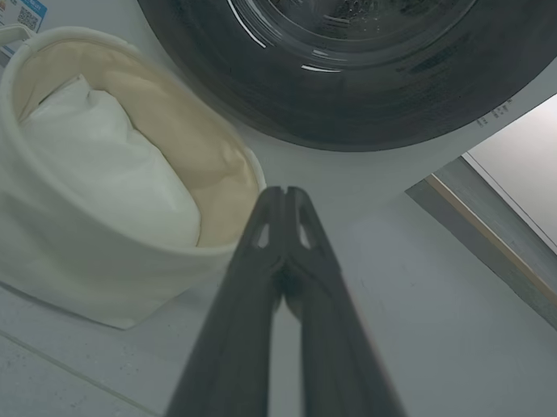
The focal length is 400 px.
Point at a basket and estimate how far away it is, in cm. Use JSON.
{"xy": [21, 228], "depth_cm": 36.7}
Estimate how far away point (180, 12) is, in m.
0.45
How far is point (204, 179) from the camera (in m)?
0.58
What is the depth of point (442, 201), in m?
1.37
